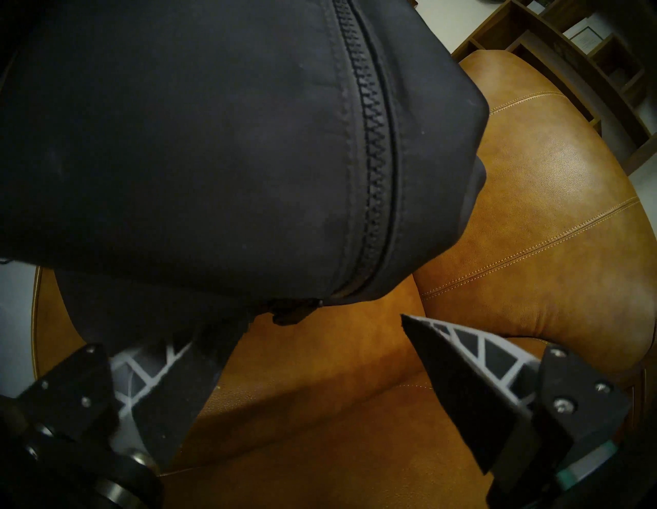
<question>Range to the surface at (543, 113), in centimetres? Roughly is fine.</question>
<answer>Close to 41 centimetres.</answer>
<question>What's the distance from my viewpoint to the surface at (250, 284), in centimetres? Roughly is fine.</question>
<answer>That's 7 centimetres.</answer>
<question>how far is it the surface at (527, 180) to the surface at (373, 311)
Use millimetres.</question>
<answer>Straight line: 363 millimetres.</answer>
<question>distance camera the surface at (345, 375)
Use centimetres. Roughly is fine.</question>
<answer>Around 27 centimetres.</answer>
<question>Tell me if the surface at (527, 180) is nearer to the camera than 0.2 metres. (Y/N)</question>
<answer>N</answer>
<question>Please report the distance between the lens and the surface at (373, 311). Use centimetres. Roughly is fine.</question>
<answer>Estimated at 33 centimetres.</answer>
